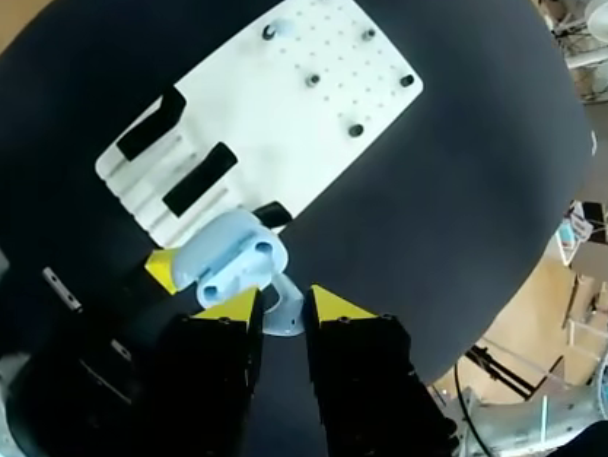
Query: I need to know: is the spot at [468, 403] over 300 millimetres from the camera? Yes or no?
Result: yes
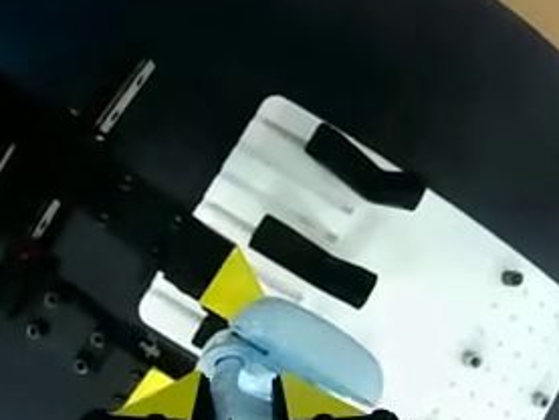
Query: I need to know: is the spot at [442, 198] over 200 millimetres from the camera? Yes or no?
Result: yes
